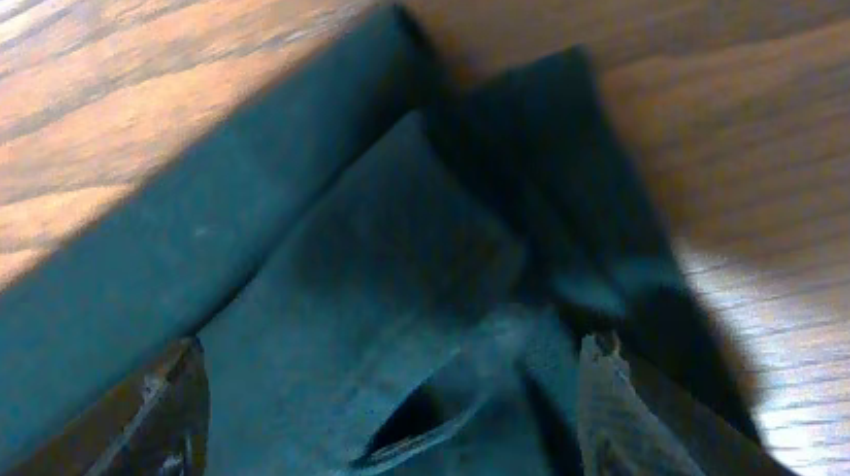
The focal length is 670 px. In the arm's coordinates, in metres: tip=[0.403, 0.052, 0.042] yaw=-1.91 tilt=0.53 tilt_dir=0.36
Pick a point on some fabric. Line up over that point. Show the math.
Fabric: at (390, 240)
Going straight down, the gripper lands at: (463, 308)
Gap right in the image: about -0.015 m
Gap up in the image: about 0.013 m
Image right, in the arm's axes = (cos(yaw), sin(yaw)) = (cos(-1.91), sin(-1.91)) = (-0.333, -0.943)
Image up, in the arm's axes = (-sin(yaw), cos(yaw)) = (0.943, -0.333)
Move = gap right * image right + gap up * image up = -0.015 * (-0.333, -0.943) + 0.013 * (0.943, -0.333) = (0.017, 0.010) m
Goal = tip + move = (0.403, 0.052) + (0.017, 0.010) = (0.420, 0.062) m
Distance to move = sqrt(0.017^2 + 0.010^2) = 0.01972 m
Lined up to begin with (within 0.02 m)? 0.01972 < 0.02, so yes
